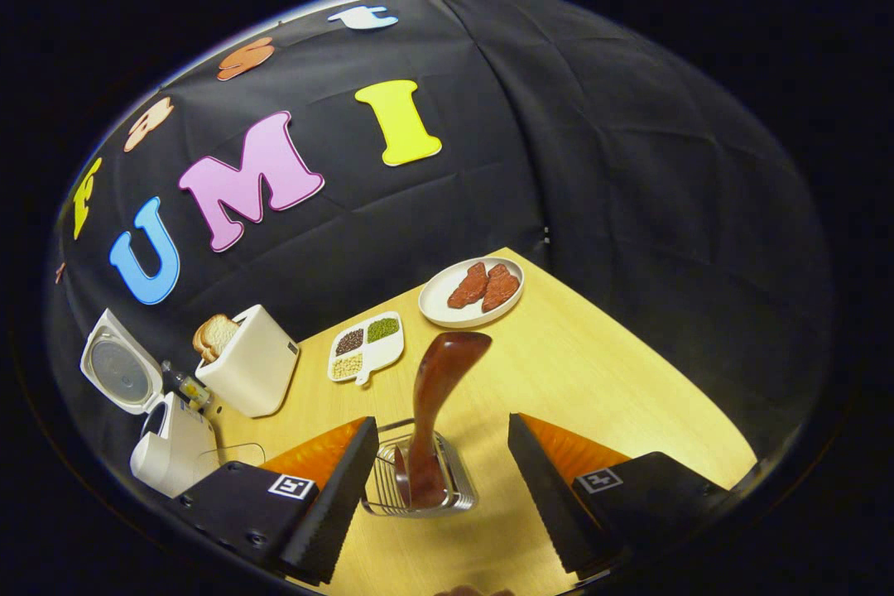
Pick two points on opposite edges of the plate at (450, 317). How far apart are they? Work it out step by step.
Physical size: about 20.1 cm
Opposite edges: (420, 309), (524, 275)
Size in pixels = sqrt((524 - 420)^2 + (309 - 275)^2) = 109 px
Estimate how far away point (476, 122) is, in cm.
58.2
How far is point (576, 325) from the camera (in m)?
0.340
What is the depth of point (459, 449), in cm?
25.3
